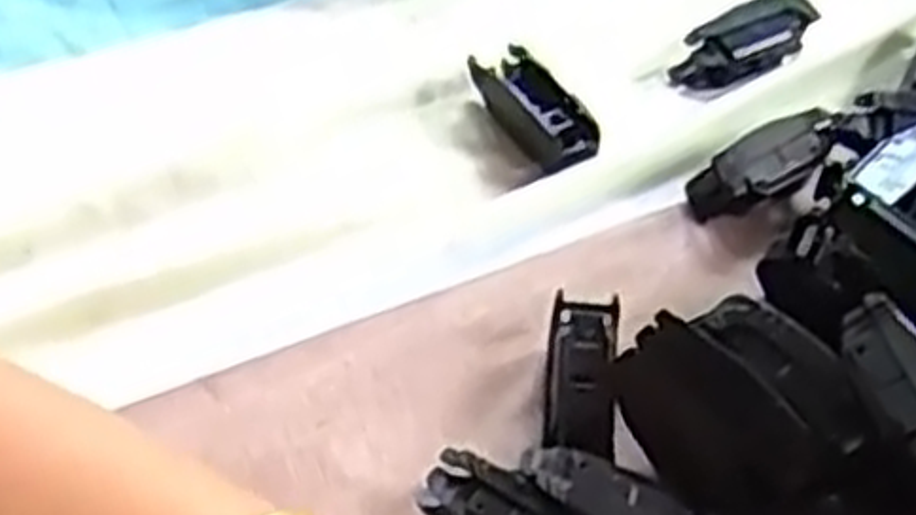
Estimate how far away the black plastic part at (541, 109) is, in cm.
38.4
